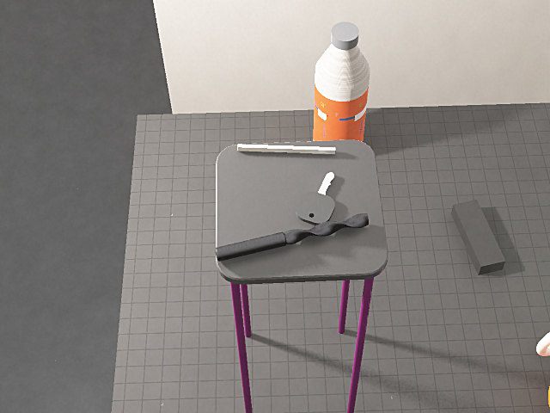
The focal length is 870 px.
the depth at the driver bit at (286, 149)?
0.689 m.
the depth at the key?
0.660 m.
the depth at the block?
0.993 m.
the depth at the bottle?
0.970 m.
